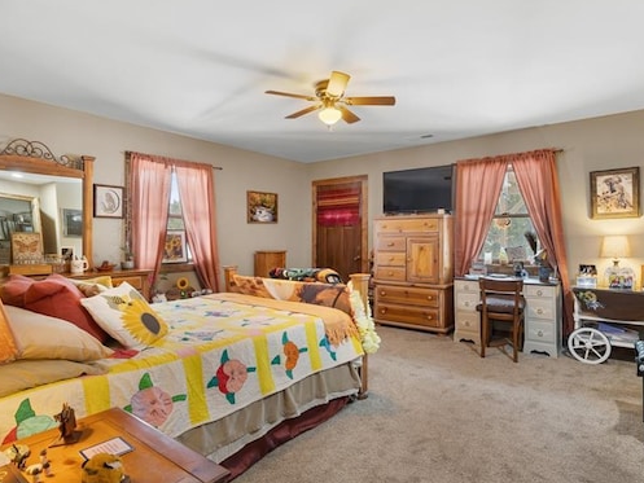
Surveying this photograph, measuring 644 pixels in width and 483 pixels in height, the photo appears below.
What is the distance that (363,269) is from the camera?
6.28 metres

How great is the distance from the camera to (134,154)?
463 cm

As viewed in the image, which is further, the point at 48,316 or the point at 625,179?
the point at 625,179

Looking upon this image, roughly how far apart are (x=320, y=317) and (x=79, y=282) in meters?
1.51

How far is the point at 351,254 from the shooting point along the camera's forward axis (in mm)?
6454

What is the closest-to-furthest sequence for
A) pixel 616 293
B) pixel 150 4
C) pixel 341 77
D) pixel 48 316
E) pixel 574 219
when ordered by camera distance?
pixel 48 316 < pixel 150 4 < pixel 341 77 < pixel 616 293 < pixel 574 219

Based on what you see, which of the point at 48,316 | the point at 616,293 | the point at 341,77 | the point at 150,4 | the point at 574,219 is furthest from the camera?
the point at 574,219

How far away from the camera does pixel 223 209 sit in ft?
18.6

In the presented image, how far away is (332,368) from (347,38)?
2304 mm

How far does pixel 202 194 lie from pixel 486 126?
3.77m

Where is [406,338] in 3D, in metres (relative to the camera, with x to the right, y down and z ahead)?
(1.06, 1.22, 4.79)

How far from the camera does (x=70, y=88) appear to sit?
3.60 m

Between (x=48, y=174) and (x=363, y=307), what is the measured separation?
11.2ft

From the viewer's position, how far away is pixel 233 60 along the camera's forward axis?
9.82 ft

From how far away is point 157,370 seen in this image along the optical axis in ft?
6.03

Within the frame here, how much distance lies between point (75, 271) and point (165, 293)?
1101 mm

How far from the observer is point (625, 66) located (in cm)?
300

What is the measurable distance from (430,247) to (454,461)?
3132 millimetres

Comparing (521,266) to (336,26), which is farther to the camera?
(521,266)

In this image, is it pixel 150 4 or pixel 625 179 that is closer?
pixel 150 4

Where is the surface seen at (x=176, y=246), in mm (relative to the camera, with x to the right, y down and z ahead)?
(-1892, 68, 5126)

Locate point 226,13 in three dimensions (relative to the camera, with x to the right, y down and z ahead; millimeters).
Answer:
(-584, -1397, 2384)

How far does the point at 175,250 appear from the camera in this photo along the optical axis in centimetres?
511
